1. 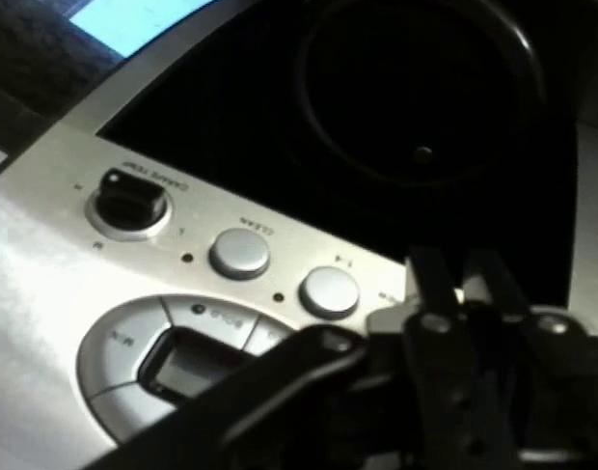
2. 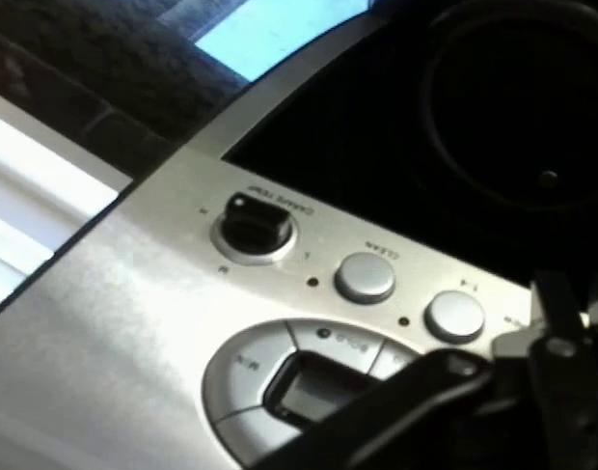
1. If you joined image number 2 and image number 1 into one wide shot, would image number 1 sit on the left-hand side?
No.
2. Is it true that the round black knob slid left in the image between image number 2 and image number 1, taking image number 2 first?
Yes.
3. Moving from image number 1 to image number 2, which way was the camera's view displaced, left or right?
Left.
